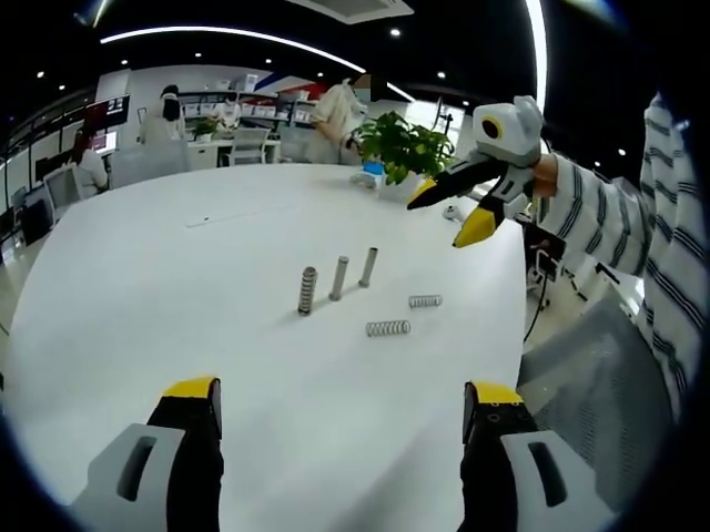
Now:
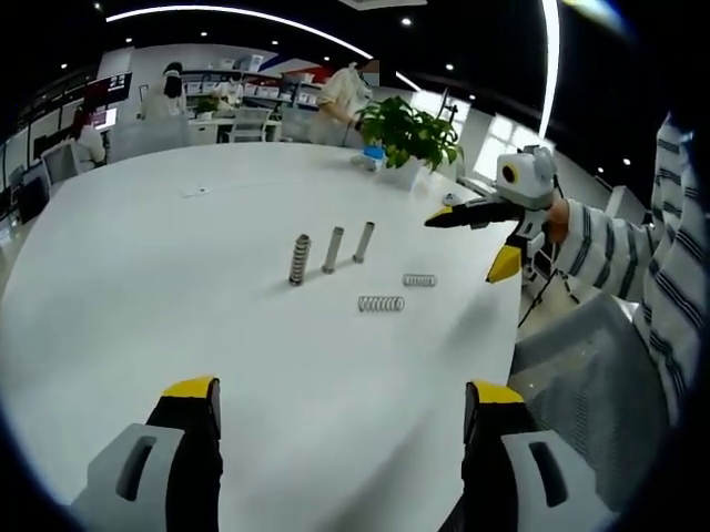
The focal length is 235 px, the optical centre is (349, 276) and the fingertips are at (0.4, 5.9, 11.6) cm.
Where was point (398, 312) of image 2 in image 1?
[405, 334]
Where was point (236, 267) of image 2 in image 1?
[245, 299]
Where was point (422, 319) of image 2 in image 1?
[428, 340]
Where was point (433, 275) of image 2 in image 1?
[438, 295]
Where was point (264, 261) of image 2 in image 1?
[271, 290]
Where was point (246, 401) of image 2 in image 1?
[256, 425]
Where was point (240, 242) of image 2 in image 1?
[247, 272]
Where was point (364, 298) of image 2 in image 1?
[371, 324]
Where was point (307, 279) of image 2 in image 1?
[315, 308]
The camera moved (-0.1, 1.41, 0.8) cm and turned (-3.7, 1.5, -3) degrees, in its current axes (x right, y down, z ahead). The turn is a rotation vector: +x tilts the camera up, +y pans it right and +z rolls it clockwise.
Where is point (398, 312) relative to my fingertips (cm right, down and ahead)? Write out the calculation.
Match in image 1: (405, 334)
Lens distortion: small
Corrected for the turn = (405, 334) rotated by (3.7, -1.5, 3) degrees = (395, 320)
Shift in y = 320 - 312 = 8 px, too small to triangulate
Depth by eye ~ 26.4 cm
Right of the camera ~ 5.7 cm
Down from the camera ~ 4.1 cm
From the fingertips = (right, down, depth) - fingertips = (5.7, 4.1, 26.4) - (0.4, 5.9, 11.6) = (5.3, -1.8, 14.8) cm
Between the fingers? no
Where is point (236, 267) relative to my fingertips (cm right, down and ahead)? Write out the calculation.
Match in image 1: (245, 299)
Lens distortion: too large to triangulate
Depth by eye ~ 24.9 cm
Right of the camera ~ -12.9 cm
Down from the camera ~ -1.0 cm
From the fingertips = (right, down, depth) - fingertips = (-12.9, -1.0, 24.9) - (0.4, 5.9, 11.6) = (-13.3, -6.9, 13.3) cm
Between the fingers? no
